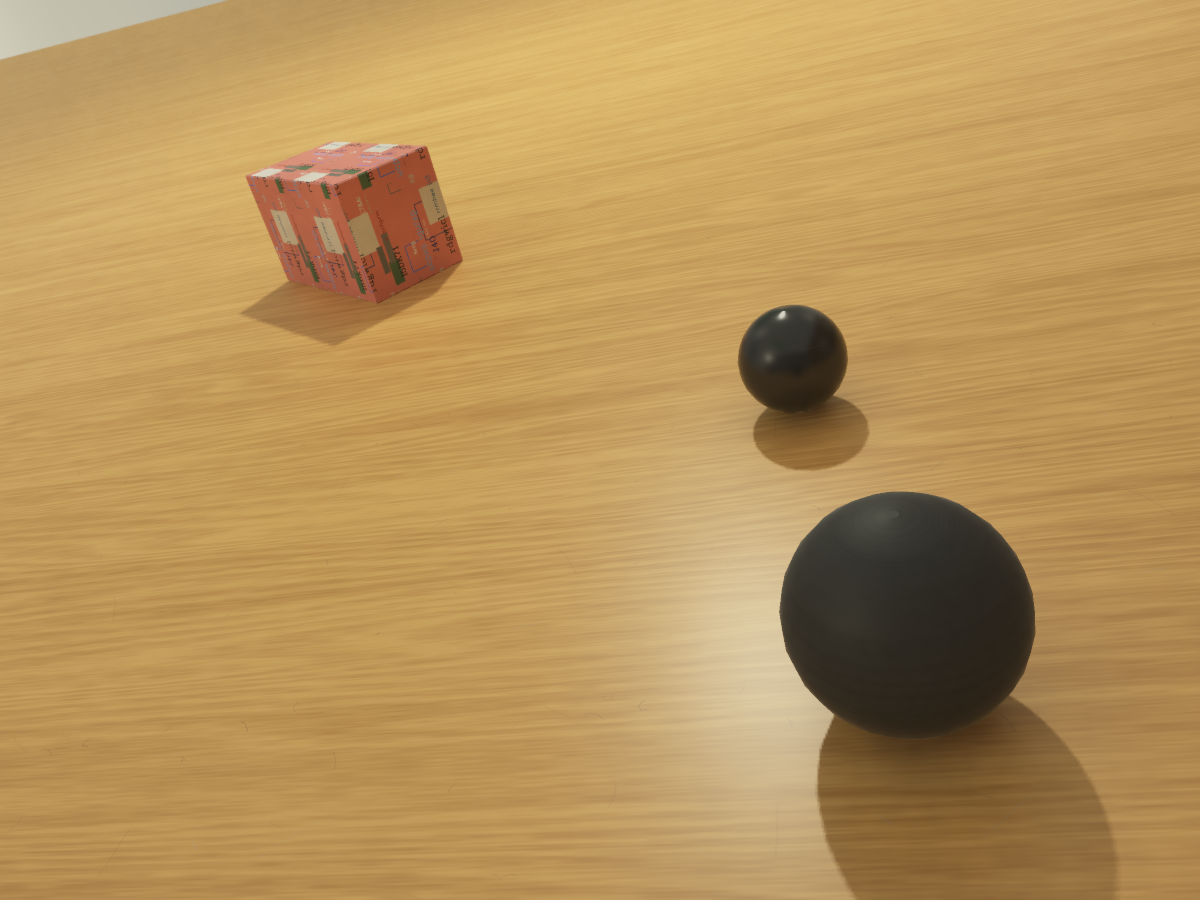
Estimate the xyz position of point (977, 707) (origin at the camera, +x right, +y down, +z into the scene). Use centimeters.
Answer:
(8.0, 5.5, 22.0)

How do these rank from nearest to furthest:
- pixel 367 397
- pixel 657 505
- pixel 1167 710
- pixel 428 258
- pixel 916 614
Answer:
1. pixel 916 614
2. pixel 1167 710
3. pixel 657 505
4. pixel 367 397
5. pixel 428 258

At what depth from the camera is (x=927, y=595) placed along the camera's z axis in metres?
0.213

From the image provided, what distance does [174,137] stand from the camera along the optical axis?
1.375 metres

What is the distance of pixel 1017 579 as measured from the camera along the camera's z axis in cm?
22.2

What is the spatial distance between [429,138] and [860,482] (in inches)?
29.50

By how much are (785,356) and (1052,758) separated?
0.169 meters

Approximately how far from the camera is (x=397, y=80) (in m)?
1.342

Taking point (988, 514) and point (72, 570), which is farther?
point (72, 570)

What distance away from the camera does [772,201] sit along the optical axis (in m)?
0.595

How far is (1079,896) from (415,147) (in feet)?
1.704

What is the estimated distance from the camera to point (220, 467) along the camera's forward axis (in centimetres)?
46.3

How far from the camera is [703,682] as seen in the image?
10.89 inches

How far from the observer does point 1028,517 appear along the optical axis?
11.94 inches

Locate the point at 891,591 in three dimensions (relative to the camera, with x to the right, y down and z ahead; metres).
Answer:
(0.061, 0.029, 0.215)

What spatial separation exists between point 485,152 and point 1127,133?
19.76 inches

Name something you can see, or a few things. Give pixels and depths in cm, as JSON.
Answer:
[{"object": "ball", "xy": [907, 615], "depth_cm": 21.3}]

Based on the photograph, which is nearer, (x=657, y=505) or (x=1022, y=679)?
(x=1022, y=679)
